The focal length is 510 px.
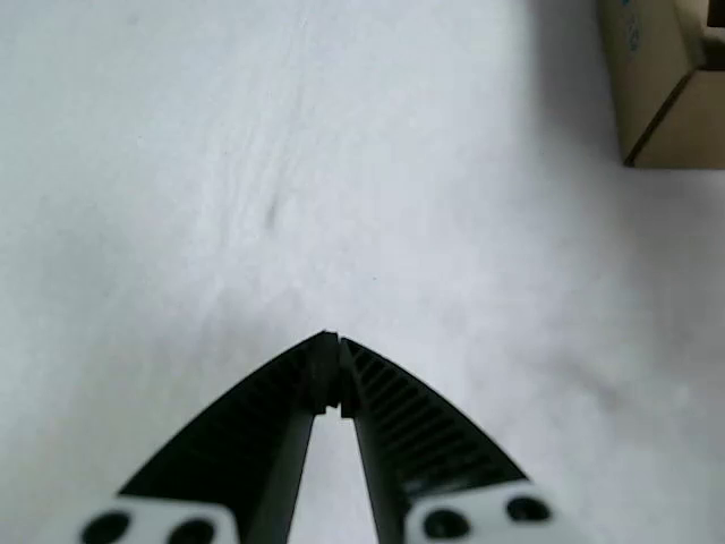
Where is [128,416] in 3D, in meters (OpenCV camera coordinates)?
(-0.079, 0.049, 0.173)

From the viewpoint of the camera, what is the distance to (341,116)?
0.720 ft

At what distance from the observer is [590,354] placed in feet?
0.56

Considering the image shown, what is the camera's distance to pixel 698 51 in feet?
0.51

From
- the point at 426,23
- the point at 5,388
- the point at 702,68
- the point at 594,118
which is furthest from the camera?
the point at 426,23

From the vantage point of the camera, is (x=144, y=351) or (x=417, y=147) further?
(x=417, y=147)

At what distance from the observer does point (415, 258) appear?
18.9 centimetres

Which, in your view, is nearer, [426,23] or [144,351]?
[144,351]

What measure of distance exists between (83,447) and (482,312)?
0.464ft

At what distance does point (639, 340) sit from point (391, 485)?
12.4cm

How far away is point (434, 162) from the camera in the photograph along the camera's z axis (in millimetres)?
206

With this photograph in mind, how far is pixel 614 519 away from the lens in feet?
0.49

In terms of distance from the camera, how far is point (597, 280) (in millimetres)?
181

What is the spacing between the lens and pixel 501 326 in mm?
176

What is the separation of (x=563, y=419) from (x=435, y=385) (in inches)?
1.62

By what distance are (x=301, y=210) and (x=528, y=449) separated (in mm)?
117

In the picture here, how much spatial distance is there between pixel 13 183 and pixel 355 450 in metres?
0.18

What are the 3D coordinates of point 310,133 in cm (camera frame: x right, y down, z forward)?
(-2.2, -5.9, 21.7)

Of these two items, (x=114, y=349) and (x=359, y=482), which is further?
(x=114, y=349)

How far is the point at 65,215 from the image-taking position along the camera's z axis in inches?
8.20

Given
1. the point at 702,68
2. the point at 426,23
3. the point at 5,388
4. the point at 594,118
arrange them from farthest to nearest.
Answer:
the point at 426,23 > the point at 594,118 > the point at 5,388 > the point at 702,68

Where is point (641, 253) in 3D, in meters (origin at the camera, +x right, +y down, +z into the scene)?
(0.100, -0.007, 0.184)

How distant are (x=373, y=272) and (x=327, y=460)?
0.218ft
